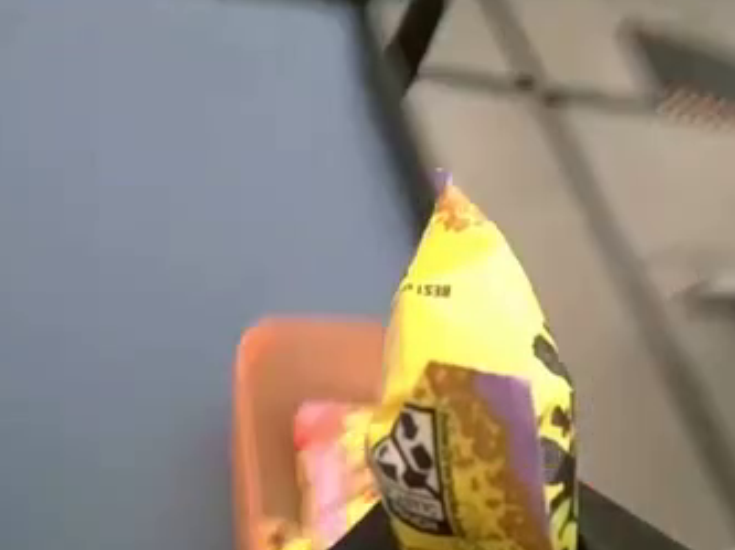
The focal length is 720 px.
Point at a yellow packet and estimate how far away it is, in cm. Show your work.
Position in the image: (473, 416)
Endpoints: (379, 481), (575, 473)
Size in pixels = sqrt((575 - 379)^2 + (481 - 473)^2) = 196 px
Physical size ≈ 2.0 cm
Depth = focal length * physical size / size in pixels = 720 * 2.0 / 196 = 7.3 cm
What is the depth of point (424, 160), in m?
0.467
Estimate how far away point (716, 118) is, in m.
2.492
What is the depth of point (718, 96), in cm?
257.2
